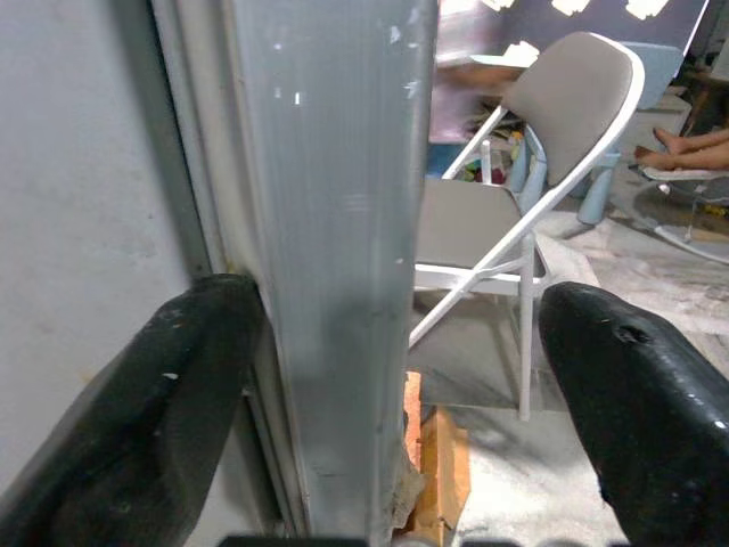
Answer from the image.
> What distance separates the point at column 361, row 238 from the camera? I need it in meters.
~0.093 m.
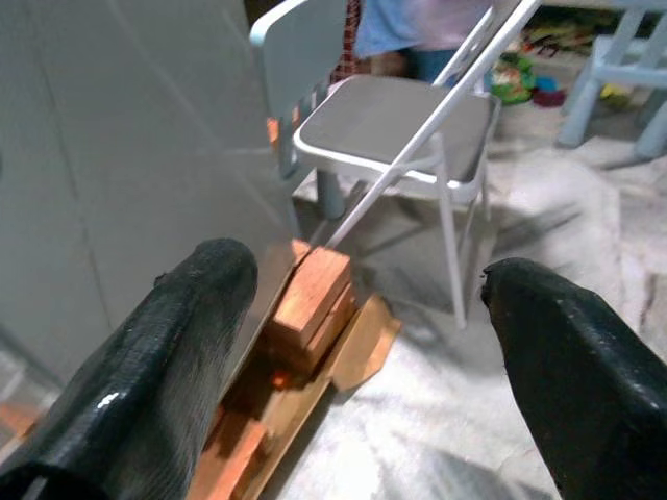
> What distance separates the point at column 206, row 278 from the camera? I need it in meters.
~0.078 m.
